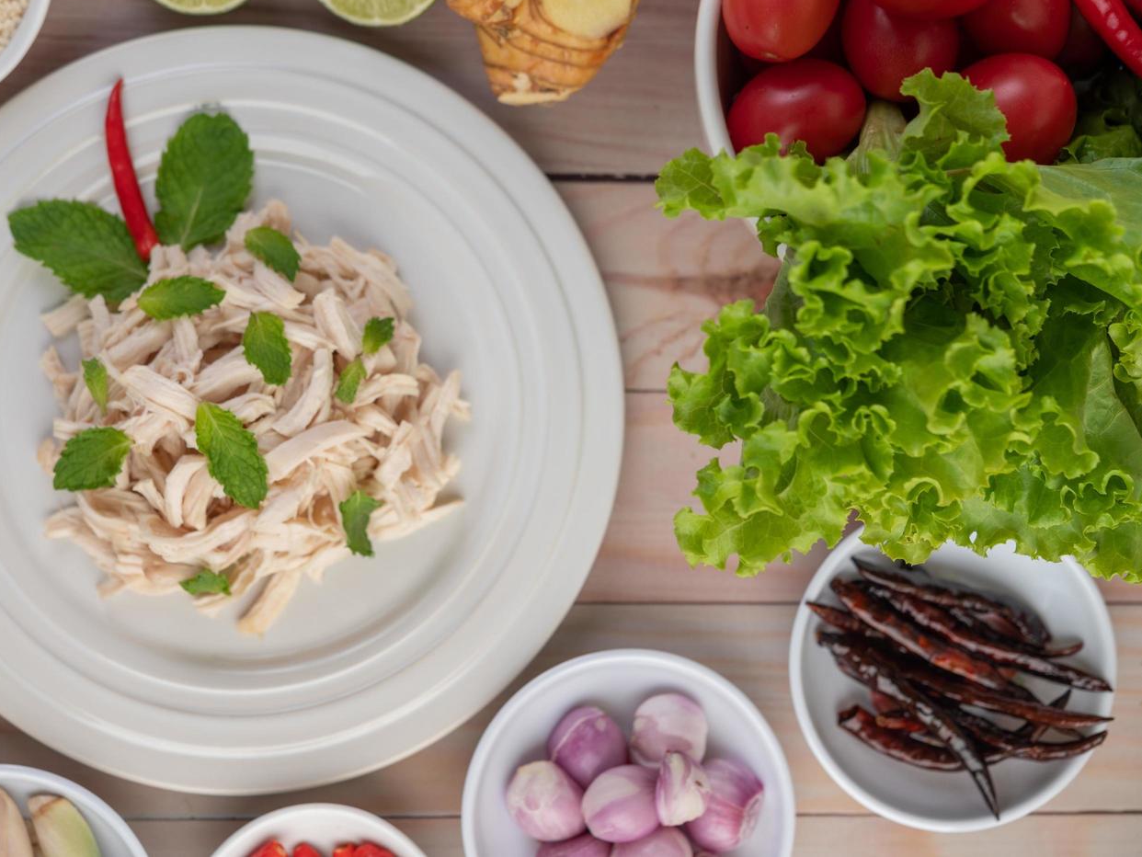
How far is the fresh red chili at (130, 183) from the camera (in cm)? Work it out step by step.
Edges: (111, 89), (149, 260)
Actual size ≈ 5.7 cm
Size in pixels = √((149 − 111)² + (260 − 89)²) = 175 px
Focal length ≈ 2510 px
Distance from the camera = focal length × actual size / size in pixels = 2510 × 5.7 / 175 = 81.8 cm
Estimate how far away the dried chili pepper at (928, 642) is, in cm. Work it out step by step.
Edges: (830, 584), (1003, 688)
Actual size ≈ 6.5 cm
Size in pixels = √((1003 − 830)² + (688 − 584)²) = 202 px
Distance from the camera = focal length × actual size / size in pixels = 2510 × 6.5 / 202 = 80.8 cm
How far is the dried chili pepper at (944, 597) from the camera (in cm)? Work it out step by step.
Edges: (854, 559), (1050, 640)
Actual size ≈ 6.9 cm
Size in pixels = √((1050 − 854)² + (640 − 559)²) = 212 px
Distance from the camera = focal length × actual size / size in pixels = 2510 × 6.9 / 212 = 81.7 cm
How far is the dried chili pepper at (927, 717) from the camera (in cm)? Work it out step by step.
Edges: (819, 631), (1000, 806)
Actual size ≈ 8.2 cm
Size in pixels = √((1000 − 819)² + (806 − 631)²) = 252 px
Distance from the camera = focal length × actual size / size in pixels = 2510 × 8.2 / 252 = 81.7 cm
